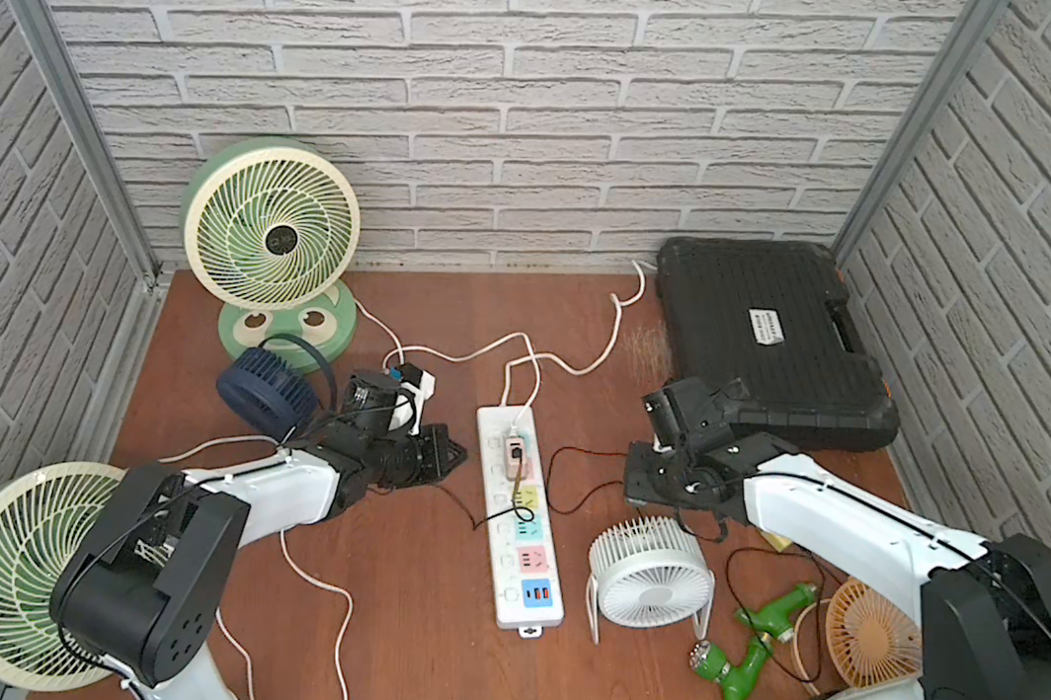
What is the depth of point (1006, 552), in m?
0.468
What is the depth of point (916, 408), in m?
1.045
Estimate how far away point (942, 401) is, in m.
0.989
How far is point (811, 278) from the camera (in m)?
1.122
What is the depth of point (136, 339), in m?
1.172
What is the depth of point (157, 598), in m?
0.475
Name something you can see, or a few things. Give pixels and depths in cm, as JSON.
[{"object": "white small desk fan", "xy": [647, 573], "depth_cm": 77.1}, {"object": "white power strip", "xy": [526, 590], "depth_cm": 85.7}, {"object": "navy blue small fan", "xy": [264, 389], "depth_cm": 92.4}, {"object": "black tool case", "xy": [769, 311], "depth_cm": 107.9}]
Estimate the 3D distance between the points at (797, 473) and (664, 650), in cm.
34.5
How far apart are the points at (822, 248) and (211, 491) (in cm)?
105.5
